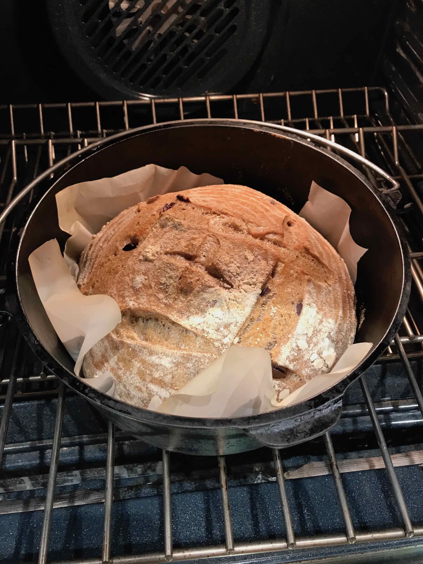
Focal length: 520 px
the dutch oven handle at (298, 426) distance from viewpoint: 31 cm
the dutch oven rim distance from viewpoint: 29 cm
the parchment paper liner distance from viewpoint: 36 cm
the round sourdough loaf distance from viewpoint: 37 cm
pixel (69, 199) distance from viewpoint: 41 cm
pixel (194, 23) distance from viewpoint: 48 cm
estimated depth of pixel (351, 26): 51 cm
